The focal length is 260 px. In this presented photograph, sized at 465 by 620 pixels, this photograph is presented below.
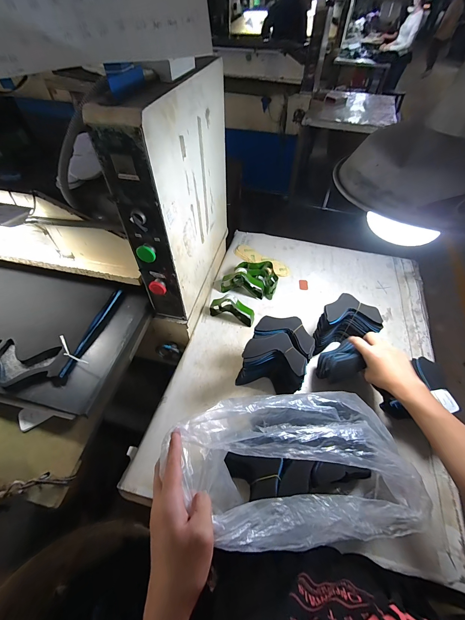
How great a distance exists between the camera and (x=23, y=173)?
2.140 feet

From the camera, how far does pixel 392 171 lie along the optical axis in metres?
0.35

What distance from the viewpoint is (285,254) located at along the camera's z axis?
110.6 centimetres

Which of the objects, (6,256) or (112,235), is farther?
(6,256)

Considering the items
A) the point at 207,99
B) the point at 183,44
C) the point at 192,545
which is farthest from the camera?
the point at 207,99

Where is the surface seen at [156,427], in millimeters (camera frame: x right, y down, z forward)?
(-194, 300, 663)

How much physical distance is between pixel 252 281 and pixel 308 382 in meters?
0.38

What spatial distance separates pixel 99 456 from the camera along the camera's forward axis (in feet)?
3.84

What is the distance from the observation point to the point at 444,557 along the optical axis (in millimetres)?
515

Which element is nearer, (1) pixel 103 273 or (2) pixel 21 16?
(2) pixel 21 16

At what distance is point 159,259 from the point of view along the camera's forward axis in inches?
22.76

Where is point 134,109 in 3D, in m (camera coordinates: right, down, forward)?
(-0.139, -0.284, 0.368)

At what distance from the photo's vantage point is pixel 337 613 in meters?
0.28

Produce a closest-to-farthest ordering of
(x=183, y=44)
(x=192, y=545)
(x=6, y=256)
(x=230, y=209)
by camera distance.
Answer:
(x=192, y=545)
(x=183, y=44)
(x=6, y=256)
(x=230, y=209)

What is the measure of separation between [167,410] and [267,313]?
0.44m

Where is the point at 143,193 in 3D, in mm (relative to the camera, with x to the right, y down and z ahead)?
(-157, -204, 458)

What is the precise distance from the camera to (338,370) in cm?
58.0

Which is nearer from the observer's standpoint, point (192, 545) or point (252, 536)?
point (192, 545)

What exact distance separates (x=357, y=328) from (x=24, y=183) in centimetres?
95.5

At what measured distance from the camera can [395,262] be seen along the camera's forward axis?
1.05m

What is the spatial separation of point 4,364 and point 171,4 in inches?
28.98

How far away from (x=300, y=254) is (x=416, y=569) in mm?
939

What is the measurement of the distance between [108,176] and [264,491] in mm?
671
